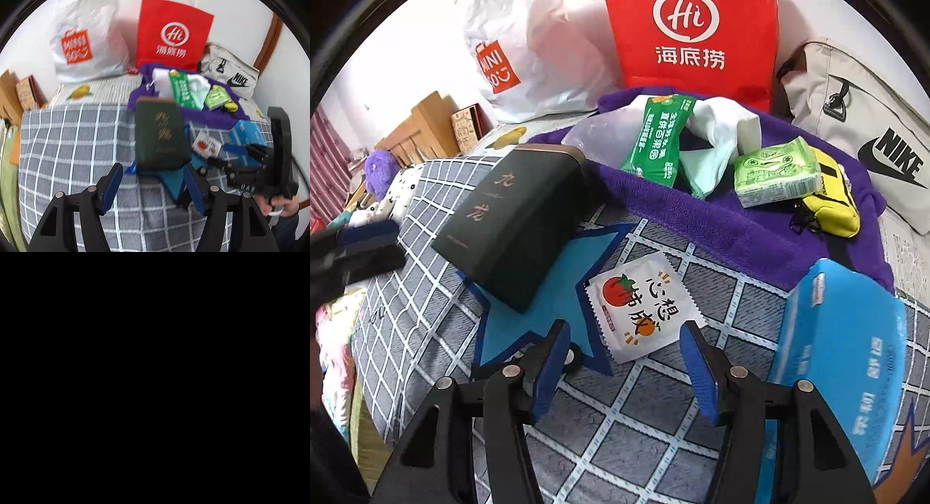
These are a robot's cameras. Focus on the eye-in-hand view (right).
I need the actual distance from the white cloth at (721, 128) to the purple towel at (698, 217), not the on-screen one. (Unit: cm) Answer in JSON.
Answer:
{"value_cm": 8.5}
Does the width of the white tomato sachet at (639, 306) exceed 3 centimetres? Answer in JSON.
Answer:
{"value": true}
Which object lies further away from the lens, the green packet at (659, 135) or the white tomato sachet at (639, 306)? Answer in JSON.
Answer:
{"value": "green packet"}
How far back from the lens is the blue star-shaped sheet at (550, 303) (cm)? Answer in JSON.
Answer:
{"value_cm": 16.8}
